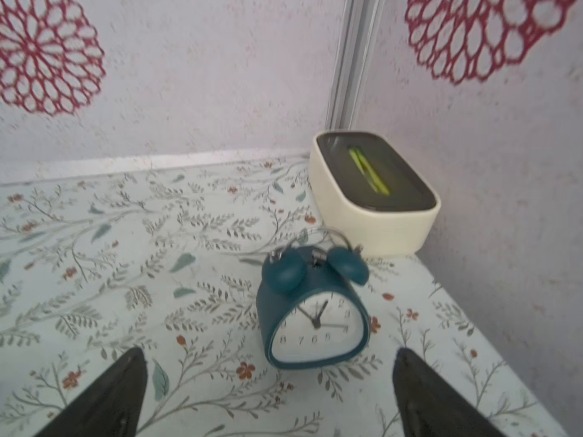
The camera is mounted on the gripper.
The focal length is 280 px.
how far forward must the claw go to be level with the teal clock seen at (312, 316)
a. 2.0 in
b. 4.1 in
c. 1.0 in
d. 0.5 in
b.
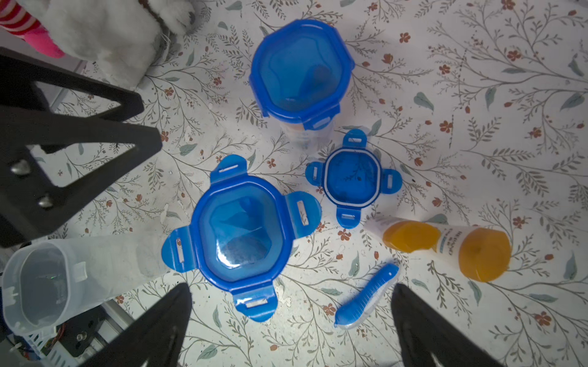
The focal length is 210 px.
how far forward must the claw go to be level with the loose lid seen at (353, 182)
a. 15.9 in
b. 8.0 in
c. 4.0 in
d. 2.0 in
b.
